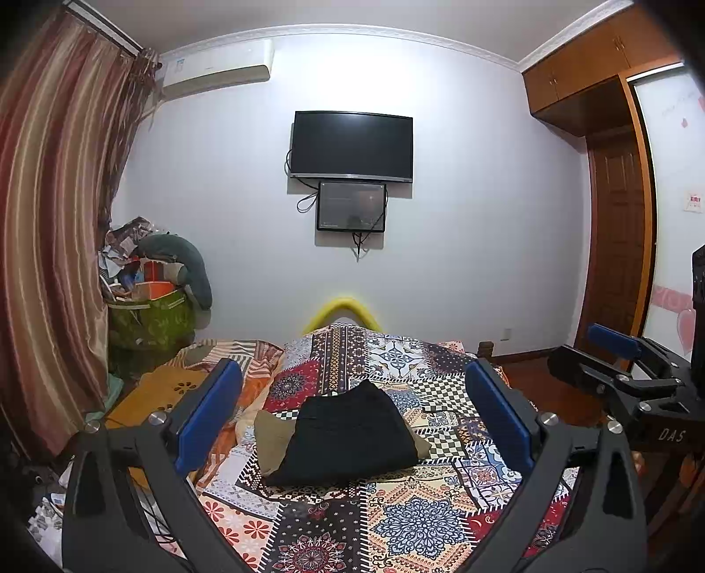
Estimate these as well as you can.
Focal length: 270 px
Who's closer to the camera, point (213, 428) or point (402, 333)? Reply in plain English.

Of point (213, 428) and point (402, 333), nearest the camera position is point (213, 428).

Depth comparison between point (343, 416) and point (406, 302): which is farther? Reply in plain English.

For point (343, 416) versus point (406, 302), the deeper object is point (406, 302).

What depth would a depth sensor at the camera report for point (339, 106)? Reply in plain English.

The distance from the camera to point (339, 106) comes out to 1.44 meters.

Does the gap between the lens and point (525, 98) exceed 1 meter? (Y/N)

Y

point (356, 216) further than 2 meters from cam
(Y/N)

N

